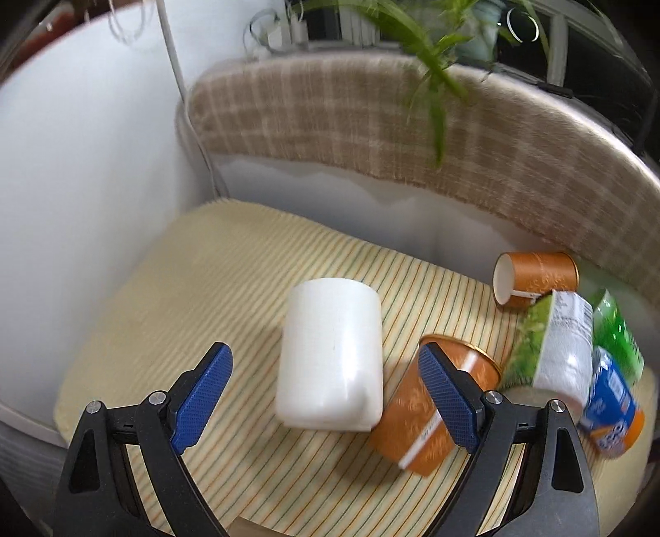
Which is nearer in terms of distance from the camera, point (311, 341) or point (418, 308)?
point (311, 341)

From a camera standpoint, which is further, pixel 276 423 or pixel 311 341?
pixel 276 423

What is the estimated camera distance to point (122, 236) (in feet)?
0.99

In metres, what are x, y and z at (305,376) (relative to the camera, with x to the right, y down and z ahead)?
(-0.011, 0.057, 0.133)

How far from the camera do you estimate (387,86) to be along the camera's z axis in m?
0.17

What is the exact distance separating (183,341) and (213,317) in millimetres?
42

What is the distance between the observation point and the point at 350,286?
0.536 ft

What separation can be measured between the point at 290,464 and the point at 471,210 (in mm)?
285

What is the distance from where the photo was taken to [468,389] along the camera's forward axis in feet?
0.24

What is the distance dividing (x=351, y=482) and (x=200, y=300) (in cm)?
22.6

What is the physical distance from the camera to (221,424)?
0.17 metres

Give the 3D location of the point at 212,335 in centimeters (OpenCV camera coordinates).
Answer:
(-10.8, 5.9, 22.2)

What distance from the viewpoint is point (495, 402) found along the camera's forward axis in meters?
0.06

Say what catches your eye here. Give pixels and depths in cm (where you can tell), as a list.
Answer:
- white cup (330, 354): 13.8 cm
- green bottle (614, 333)
- green-labelled tub (552, 348)
- blue can (614, 408)
- orange paper cup (428, 417): 11.7 cm
- striped cloth (197, 289): 25.8 cm

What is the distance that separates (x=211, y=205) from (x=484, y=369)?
39.6 centimetres

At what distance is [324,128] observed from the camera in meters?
0.24

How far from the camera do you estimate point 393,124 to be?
0.20 m

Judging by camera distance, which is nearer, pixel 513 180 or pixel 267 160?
pixel 513 180
